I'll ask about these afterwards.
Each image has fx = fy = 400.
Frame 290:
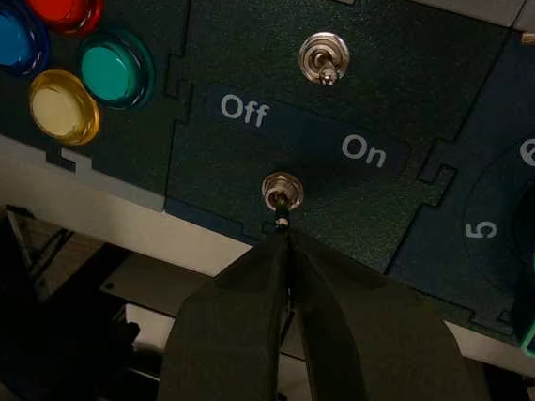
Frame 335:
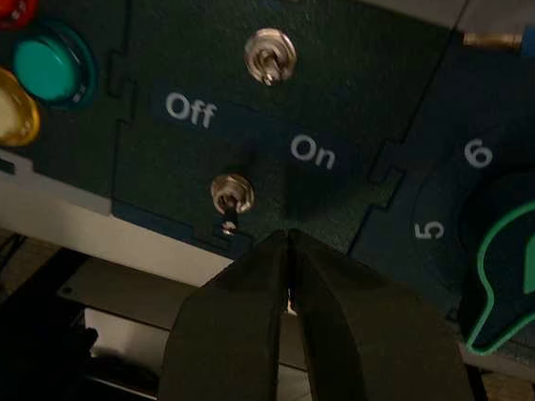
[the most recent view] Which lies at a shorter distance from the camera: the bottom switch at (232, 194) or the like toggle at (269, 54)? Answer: The like toggle
